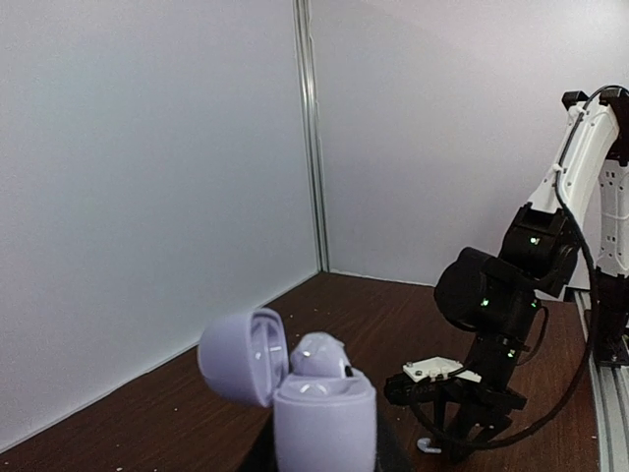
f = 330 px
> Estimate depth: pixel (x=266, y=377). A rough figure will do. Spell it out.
Six centimetres
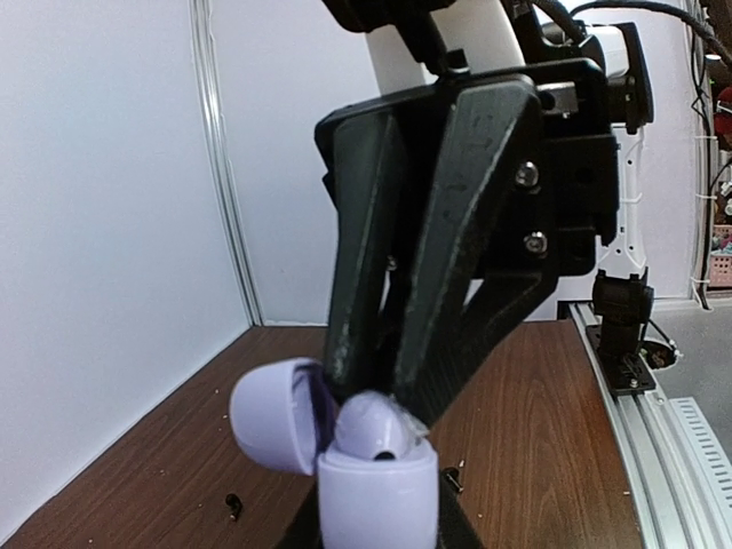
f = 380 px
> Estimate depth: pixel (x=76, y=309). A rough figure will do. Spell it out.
Forty-eight centimetres
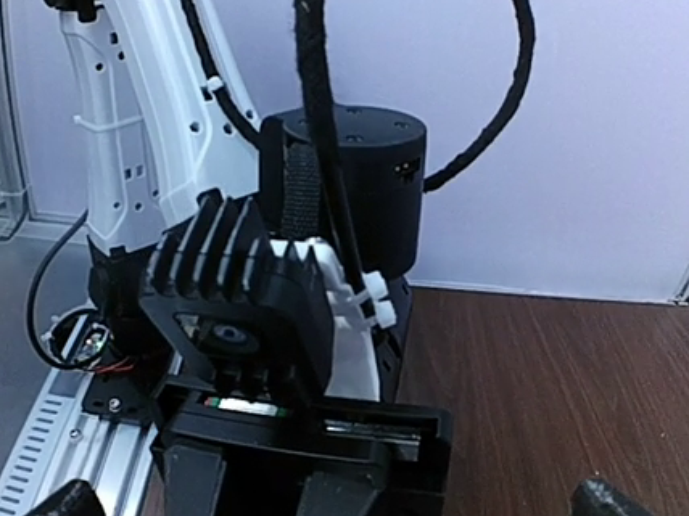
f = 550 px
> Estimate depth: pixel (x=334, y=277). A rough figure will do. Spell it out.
Thirteen centimetres
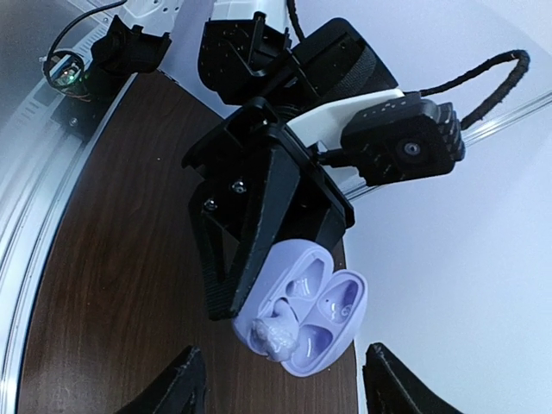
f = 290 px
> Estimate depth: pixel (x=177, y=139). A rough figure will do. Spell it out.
Forty-nine centimetres
